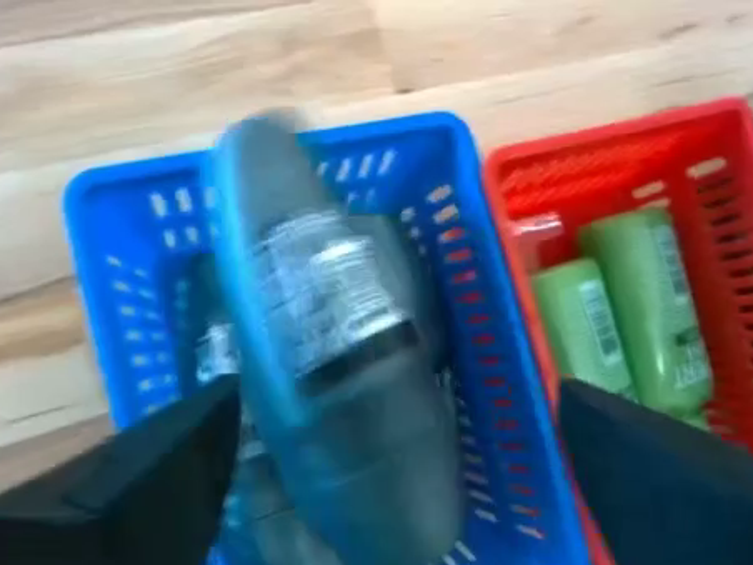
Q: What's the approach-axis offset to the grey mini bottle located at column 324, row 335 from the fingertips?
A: Close to 0.9 inches.
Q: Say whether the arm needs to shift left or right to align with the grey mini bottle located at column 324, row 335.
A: Pretty sure it's left.
